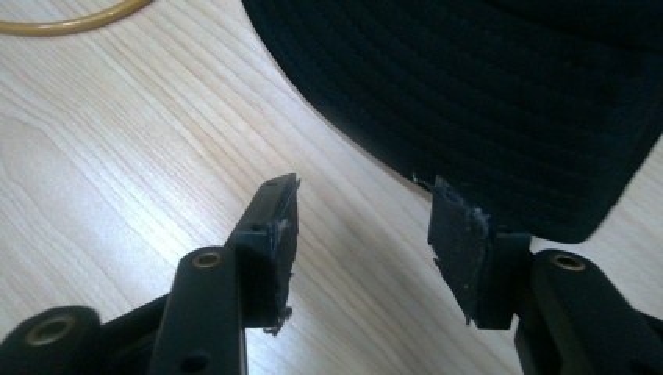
**Question:** The brim at [487, 110] — depth (inches)? Number only.
**Answer:** 5.0

**Question:** Estimate the real-world distance between the surface at [141, 250] and the brim at [487, 110]. [inches] Number only.
**Answer:** 5.8

**Question:** Depth to the surface at [179, 178], please. [inches] Number only.
**Answer:** 5.8

**Question:** Need depth of the surface at [346, 211] from the camera. [inches] Number only.
**Answer:** 5.7

**Question:** Between the surface at [346, 211] and the surface at [355, 141], what's the distance (inches)? Number only.
**Answer:** 1.2

**Question:** Give the depth of the surface at [355, 141] relative to the camera. [inches] Number only.
**Answer:** 5.9

